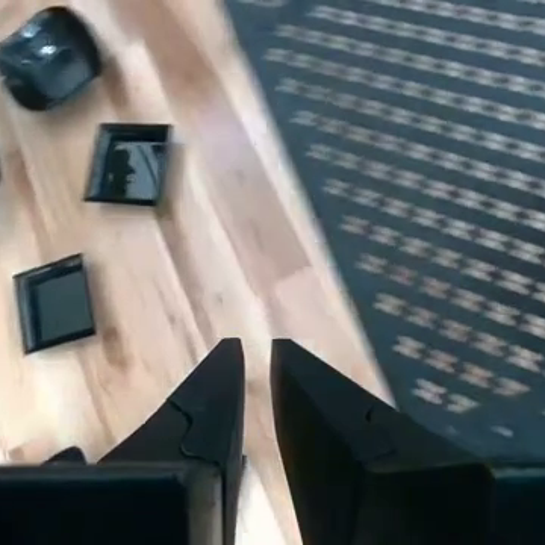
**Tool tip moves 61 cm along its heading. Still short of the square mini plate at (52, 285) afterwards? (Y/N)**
N

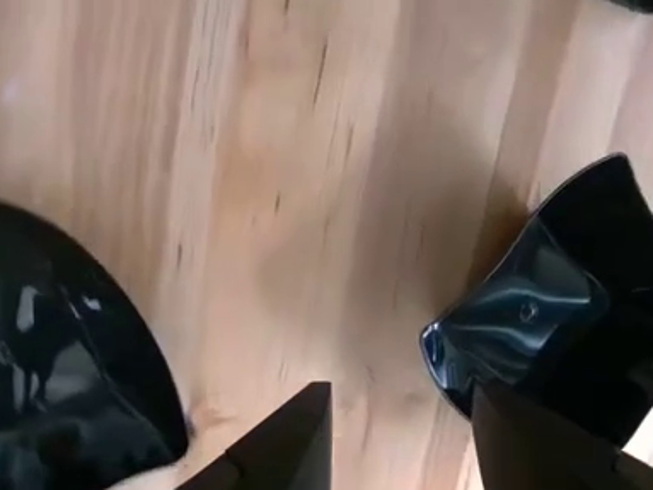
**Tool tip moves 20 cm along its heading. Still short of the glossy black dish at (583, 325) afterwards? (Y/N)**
N

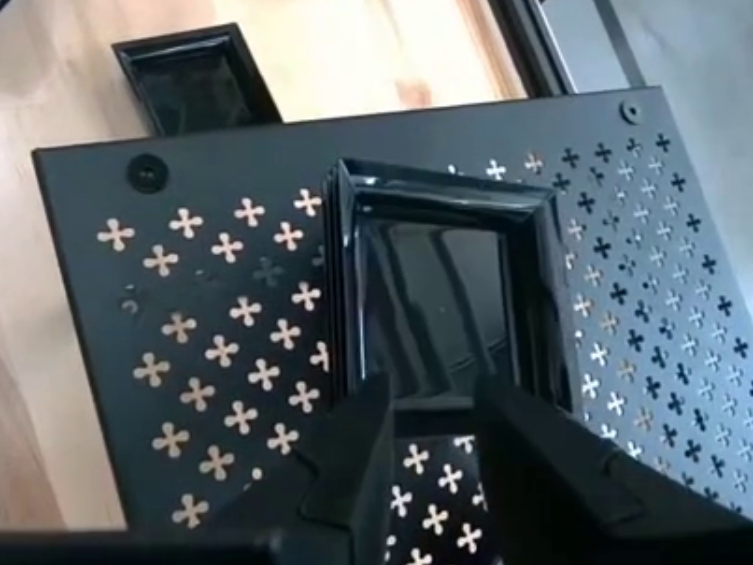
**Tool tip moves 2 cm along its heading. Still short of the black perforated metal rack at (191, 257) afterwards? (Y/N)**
Y

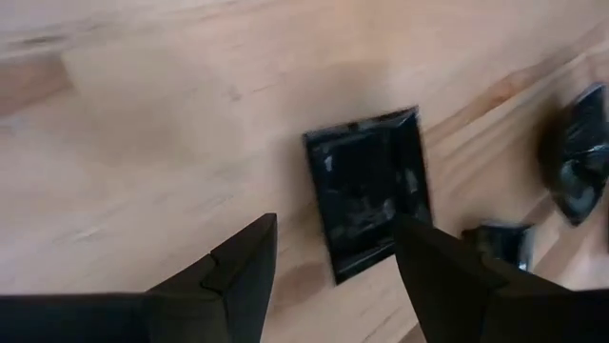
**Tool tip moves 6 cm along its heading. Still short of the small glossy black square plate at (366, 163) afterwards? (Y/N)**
N

